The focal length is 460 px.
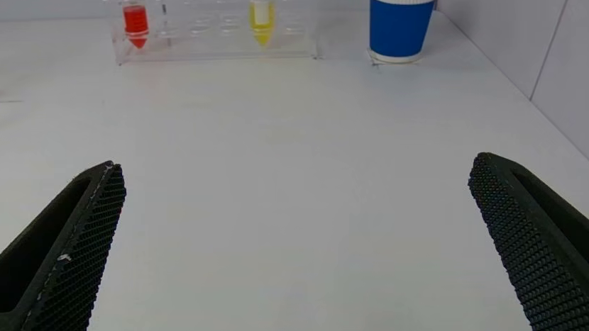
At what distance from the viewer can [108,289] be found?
0.27 meters

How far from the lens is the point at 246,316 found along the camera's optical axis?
25.5cm

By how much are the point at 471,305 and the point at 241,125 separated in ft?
0.81

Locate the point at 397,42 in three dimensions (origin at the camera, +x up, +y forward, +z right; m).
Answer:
(0.134, 0.522, 0.111)

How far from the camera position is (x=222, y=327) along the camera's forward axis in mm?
249

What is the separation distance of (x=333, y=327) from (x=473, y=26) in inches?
18.45

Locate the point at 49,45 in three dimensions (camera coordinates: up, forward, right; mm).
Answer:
(158, 589, -321)

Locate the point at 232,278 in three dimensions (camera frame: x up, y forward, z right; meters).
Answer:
(-0.069, 0.279, -0.038)

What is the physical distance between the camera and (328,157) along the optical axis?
1.266 ft

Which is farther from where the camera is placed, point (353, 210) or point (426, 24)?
point (426, 24)

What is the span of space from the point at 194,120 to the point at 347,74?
0.18 metres

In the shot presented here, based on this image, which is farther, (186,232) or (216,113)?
(216,113)

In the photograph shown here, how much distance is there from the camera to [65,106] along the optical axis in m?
0.45

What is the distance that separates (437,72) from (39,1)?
1.843 feet

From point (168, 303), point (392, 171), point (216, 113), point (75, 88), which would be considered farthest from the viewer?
point (75, 88)

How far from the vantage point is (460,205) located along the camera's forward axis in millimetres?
340

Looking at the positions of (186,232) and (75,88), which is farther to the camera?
(75,88)

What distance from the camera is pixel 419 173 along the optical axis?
0.37 metres

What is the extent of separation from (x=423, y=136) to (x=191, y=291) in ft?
0.81

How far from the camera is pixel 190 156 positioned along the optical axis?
0.39 metres

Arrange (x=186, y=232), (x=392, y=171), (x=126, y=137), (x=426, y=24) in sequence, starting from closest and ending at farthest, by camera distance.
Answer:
(x=186, y=232) < (x=392, y=171) < (x=126, y=137) < (x=426, y=24)

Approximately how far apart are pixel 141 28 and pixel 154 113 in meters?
0.14

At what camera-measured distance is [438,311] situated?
10.33 inches
